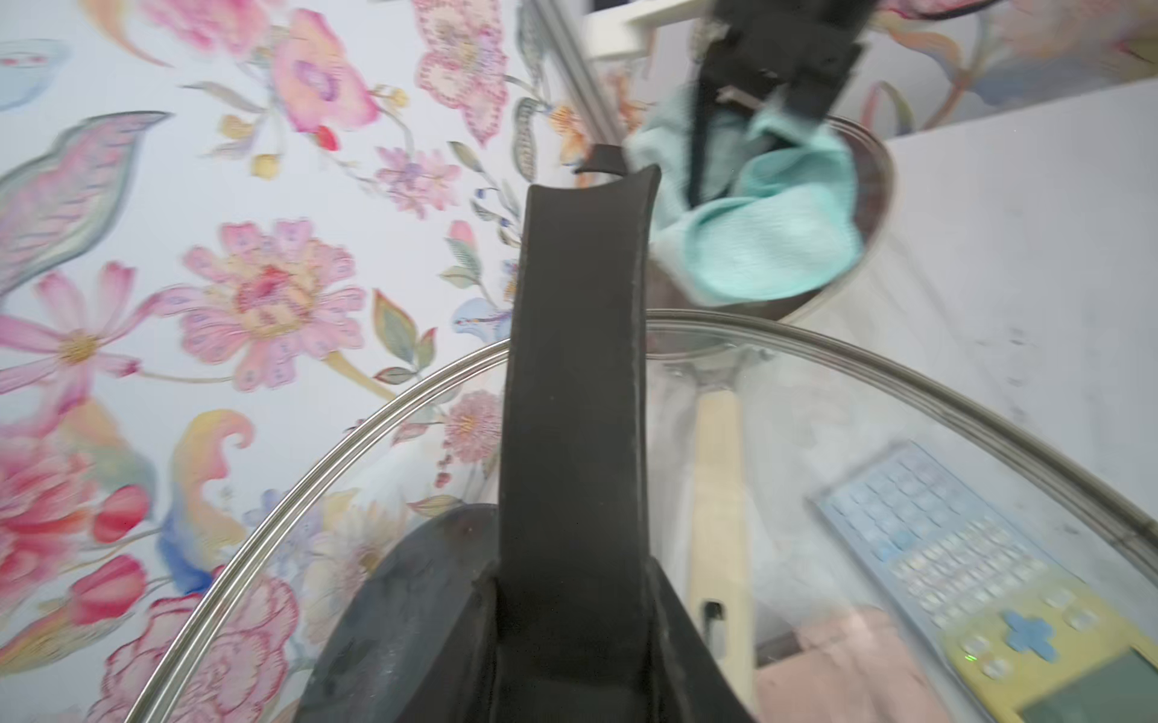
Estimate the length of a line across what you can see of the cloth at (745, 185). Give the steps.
Physical span ≈ 9.1 cm
Opposite edges: (727, 113), (775, 298)
Apparent span = √((775 − 727)² + (298 − 113)²) = 191 px
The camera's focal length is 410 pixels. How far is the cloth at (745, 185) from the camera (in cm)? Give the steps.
Depth = focal length × physical span / apparent span = 410 × 9.1 / 191 = 19.5 cm
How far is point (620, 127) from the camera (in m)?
0.65
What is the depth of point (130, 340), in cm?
30.4
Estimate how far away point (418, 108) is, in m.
0.46
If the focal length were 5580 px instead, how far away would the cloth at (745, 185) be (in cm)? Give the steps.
Depth = focal length × physical span / apparent span = 5580 × 9.1 / 191 = 265.9 cm
